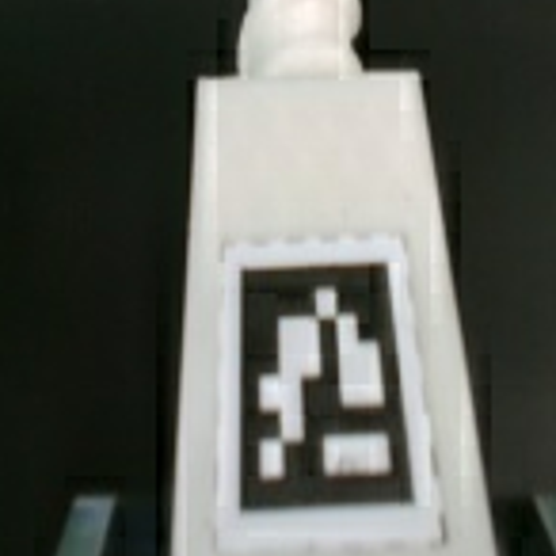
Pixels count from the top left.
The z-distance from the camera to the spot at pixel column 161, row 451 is 0.12 m.
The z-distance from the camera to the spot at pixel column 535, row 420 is 0.13 m.
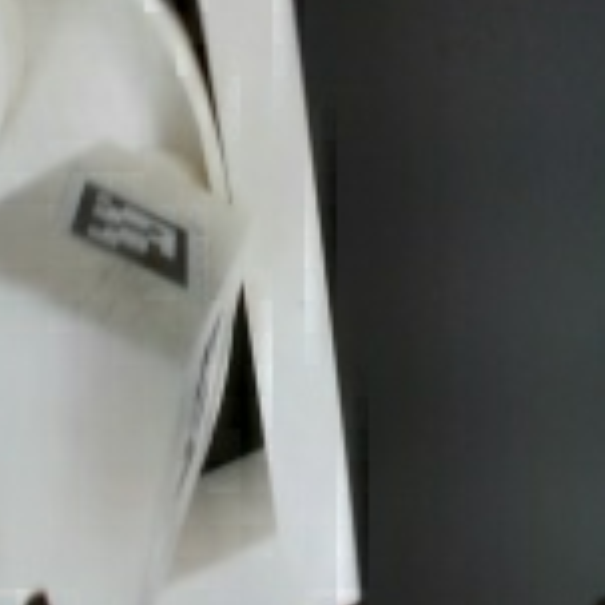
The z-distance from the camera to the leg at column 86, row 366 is 0.09 m.
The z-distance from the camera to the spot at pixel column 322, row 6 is 0.17 m.
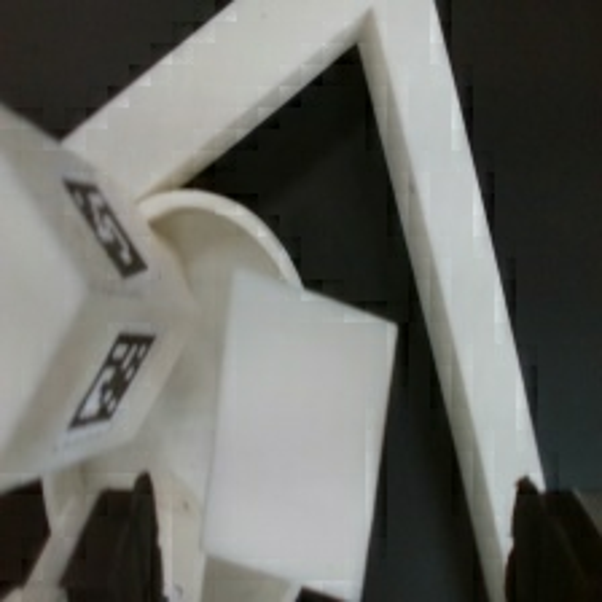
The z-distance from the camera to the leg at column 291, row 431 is 0.09 m.
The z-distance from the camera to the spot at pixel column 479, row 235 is 0.15 m.
